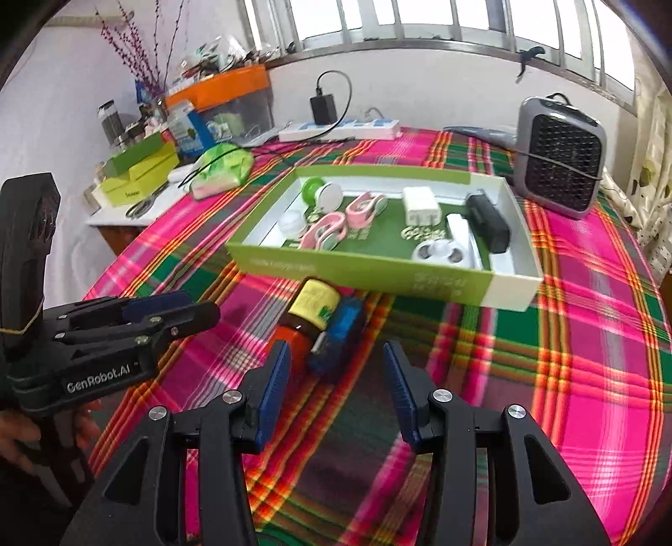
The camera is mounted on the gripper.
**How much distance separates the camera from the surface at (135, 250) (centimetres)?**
31.1 centimetres

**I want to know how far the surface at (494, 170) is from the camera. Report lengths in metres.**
0.297 metres

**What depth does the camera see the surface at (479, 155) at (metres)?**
0.339 metres

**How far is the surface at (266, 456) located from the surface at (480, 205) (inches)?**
9.9 inches

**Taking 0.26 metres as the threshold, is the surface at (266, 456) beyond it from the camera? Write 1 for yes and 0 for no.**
0

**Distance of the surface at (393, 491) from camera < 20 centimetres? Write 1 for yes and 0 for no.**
1

